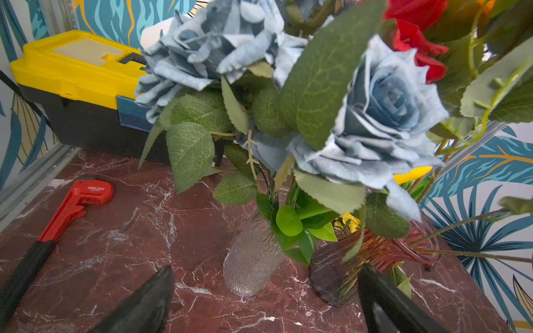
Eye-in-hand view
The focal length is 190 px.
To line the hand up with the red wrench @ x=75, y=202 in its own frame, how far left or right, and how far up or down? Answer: left 12.8 in, then down 4.2 in
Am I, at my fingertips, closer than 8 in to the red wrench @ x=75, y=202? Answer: no
